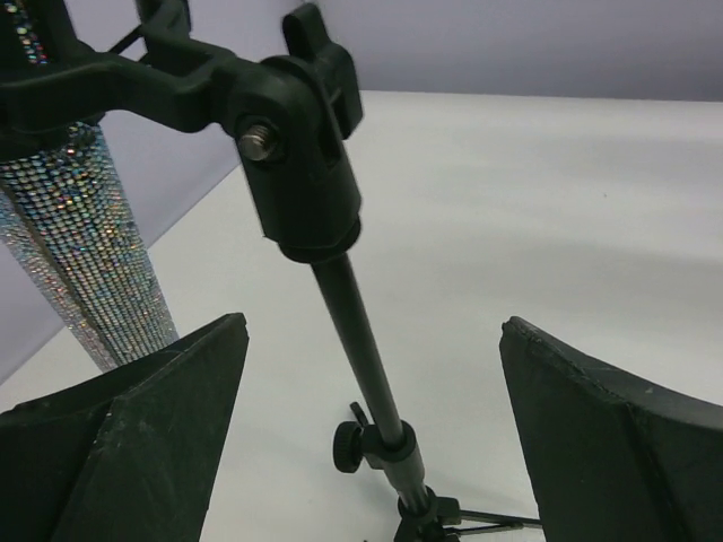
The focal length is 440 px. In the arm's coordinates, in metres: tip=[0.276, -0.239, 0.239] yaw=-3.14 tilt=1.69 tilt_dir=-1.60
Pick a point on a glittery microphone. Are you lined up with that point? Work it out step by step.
Glittery microphone: at (69, 228)
Going straight down, the gripper lands at: (370, 328)
Gap right in the picture: about -0.082 m
Gap up in the picture: about 0.009 m
Picture right, in the arm's axes = (cos(yaw), sin(yaw)) = (cos(-3.14), sin(-3.14)) = (-1.000, -0.002)
Picture up, in the arm's axes = (-sin(yaw), cos(yaw)) = (0.002, -1.000)
Move = gap right * picture right + gap up * picture up = -0.082 * (-1.000, -0.002) + 0.009 * (0.002, -1.000) = (0.082, -0.009) m
Target = tip + move = (0.276, -0.239) + (0.082, -0.009) = (0.358, -0.248) m
Distance to move = sqrt(0.082^2 + (-0.009)^2) = 0.082 m
Lined up (within 0.02 m)? 0.082 >= 0.02, so no
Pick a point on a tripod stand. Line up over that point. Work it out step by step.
Tripod stand: at (289, 110)
Going straight down, the gripper lands at: (370, 328)
Gap right in the picture: about 0.006 m, ignoring height (the point only appears left of the landing spot because of the viewpoint)
Gap up in the picture: about -0.021 m, ignoring height (the point only appears above the landing spot because of the viewpoint)
Picture right, in the arm's axes = (cos(yaw), sin(yaw)) = (cos(-3.14), sin(-3.14)) = (-1.000, -0.002)
Picture up, in the arm's axes = (-sin(yaw), cos(yaw)) = (0.002, -1.000)
Move = gap right * picture right + gap up * picture up = 0.006 * (-1.000, -0.002) + (-0.021) * (0.002, -1.000) = (-0.006, 0.021) m
Target = tip + move = (0.276, -0.239) + (-0.006, 0.021) = (0.270, -0.218) m
Distance to move = sqrt((-0.006)^2 + 0.021^2) = 0.022 m
Lined up before moving (within 0.02 m)? 0.022 >= 0.02, so no
